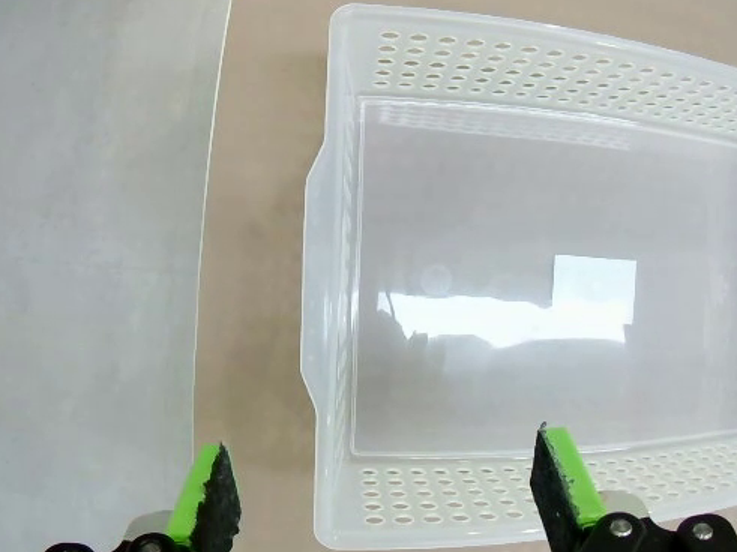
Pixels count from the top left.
- camera range gap the surface at <146, 24> over the surface at <494, 342>: 28.1 inches
- the surface at <686, 192> range from camera: 11.7 inches
- the surface at <66, 0> distance from viewpoint: 38.1 inches
- measured depth of the surface at <733, 293>: 11.9 inches
- camera depth of the surface at <14, 180>: 36.8 inches
- camera depth of the surface at <508, 137>: 11.1 inches
